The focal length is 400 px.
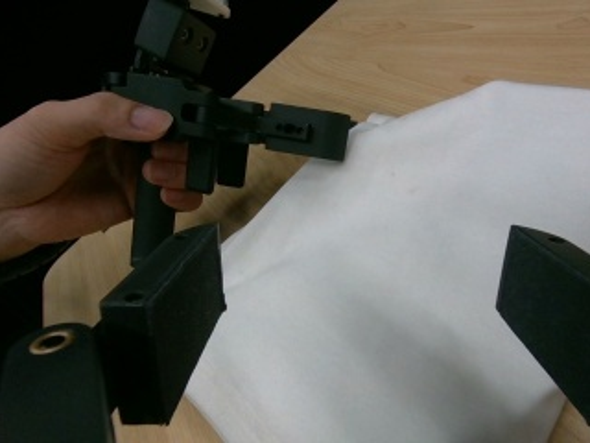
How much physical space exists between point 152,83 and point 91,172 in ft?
0.268

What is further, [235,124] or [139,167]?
[139,167]

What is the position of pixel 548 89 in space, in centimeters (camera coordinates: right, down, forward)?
(11.3, -5.9, 17.0)

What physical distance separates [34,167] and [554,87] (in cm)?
25.7

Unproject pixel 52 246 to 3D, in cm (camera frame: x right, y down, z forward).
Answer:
(-15.0, 1.5, 26.0)

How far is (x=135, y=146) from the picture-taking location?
24.6cm

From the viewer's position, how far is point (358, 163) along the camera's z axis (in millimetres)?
222

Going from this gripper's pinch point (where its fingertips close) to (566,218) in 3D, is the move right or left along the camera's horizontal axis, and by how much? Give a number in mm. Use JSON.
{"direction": "right", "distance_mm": 83}

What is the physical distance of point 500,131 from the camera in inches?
6.80

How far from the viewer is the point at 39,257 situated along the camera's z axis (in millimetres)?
255

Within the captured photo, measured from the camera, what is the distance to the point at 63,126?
207 millimetres

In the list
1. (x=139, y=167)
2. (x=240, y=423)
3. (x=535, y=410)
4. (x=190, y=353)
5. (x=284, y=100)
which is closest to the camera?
(x=190, y=353)

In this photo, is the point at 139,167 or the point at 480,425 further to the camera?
the point at 139,167

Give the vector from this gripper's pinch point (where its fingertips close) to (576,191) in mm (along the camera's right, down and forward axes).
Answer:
(89, -18, 31)

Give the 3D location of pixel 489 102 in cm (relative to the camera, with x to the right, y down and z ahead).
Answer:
(9.2, -5.6, 18.3)

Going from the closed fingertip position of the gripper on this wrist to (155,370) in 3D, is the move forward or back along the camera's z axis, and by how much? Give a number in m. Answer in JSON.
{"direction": "back", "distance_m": 0.044}

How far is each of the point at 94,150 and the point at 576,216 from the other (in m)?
0.245

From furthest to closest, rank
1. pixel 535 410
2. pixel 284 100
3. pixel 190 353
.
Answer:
pixel 284 100 > pixel 535 410 > pixel 190 353

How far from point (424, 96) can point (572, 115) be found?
0.119 metres

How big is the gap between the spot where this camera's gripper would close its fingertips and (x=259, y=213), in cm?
15.7

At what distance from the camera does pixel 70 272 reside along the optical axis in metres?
0.406

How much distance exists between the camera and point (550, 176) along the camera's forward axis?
151 mm

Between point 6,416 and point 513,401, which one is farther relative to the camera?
point 513,401

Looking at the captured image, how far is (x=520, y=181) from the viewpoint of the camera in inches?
6.21

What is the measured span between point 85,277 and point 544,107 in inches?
14.98

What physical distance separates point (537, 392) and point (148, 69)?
23.7 centimetres

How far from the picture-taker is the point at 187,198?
0.820 feet
